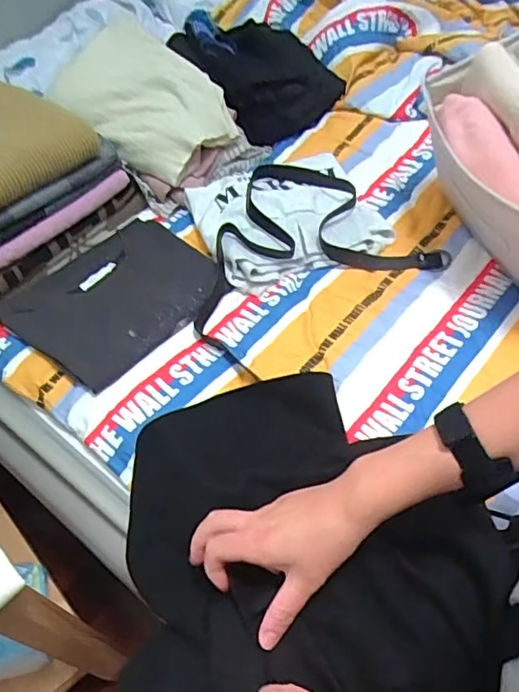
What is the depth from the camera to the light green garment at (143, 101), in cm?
90.1
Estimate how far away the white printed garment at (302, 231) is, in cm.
85.4
